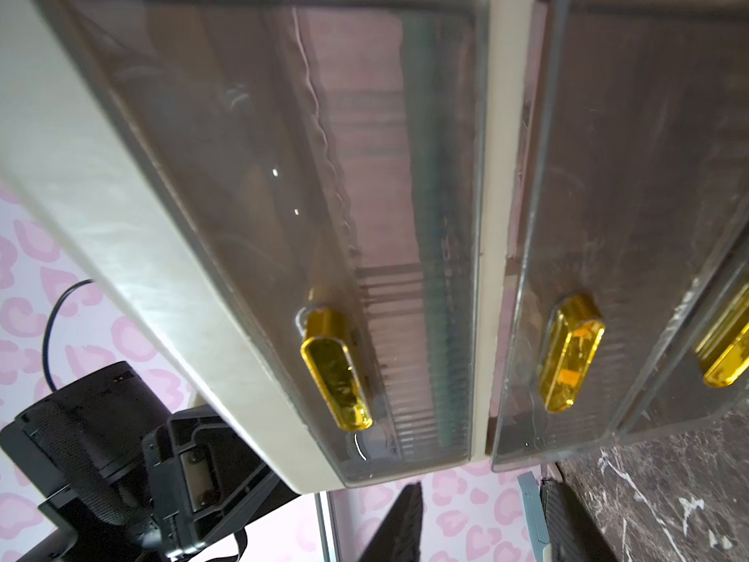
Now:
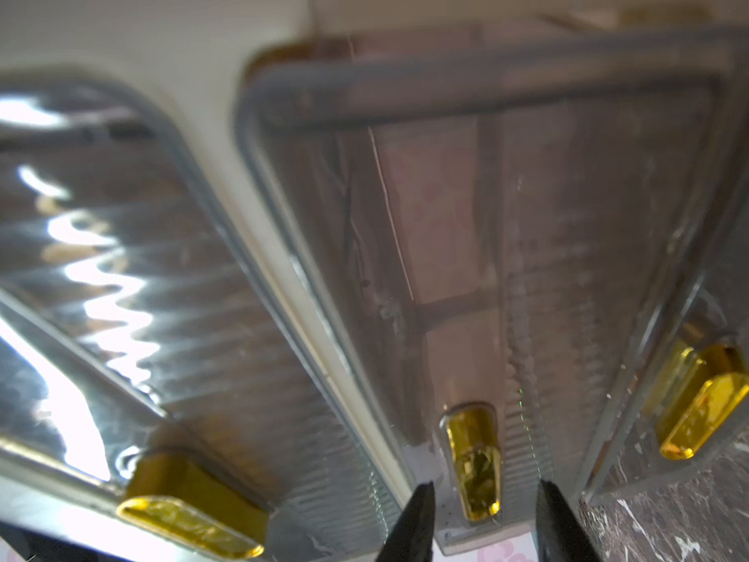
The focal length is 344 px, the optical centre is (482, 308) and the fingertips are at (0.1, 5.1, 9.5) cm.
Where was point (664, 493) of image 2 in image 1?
[671, 458]
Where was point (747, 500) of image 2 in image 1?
out of view
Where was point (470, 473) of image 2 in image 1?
[570, 349]
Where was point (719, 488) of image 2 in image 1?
[728, 444]
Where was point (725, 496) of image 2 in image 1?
[733, 450]
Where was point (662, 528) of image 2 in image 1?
[665, 493]
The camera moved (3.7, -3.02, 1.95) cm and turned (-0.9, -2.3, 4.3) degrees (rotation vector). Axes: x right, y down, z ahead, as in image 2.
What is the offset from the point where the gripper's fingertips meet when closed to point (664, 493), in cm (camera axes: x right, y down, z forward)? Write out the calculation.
In image 1: (671, 458)
Lens distortion: small
Corrected for the turn = (671, 458) rotated by (0.9, 2.3, -4.3) degrees = (699, 440)
Shift in y = 440 - 493 = -53 px
Pixels from centre = 440 - 308 = 132 px
Depth = (focal length · move down - pixels from centre · move ahead) / shift = (344 · (-3.02) - 132 · 1.95) / (-53) = (-1038.88 - 257.4) / (-53) = -1296.28 / (-53) = 24.5 cm
Right of the camera ≈ 13.0 cm
Down from the camera ≈ 12.3 cm
From the fingertips = (right, down, depth) - fingertips = (13.0, 12.3, 24.5) - (0.1, 5.1, 9.5) = (12.9, 7.2, 15.0) cm
Between the fingers? no
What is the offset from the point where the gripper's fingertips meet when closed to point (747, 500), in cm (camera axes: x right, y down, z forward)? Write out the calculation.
In image 1: out of view, so can't triangulate
Estimated depth ≈ 17.5 cm
Right of the camera ≈ 13.6 cm
Down from the camera ≈ 9.1 cm
From the fingertips = (right, down, depth) - fingertips = (13.6, 9.1, 17.5) - (0.1, 5.1, 9.5) = (13.5, 4.0, 8.0) cm
Between the fingers? no
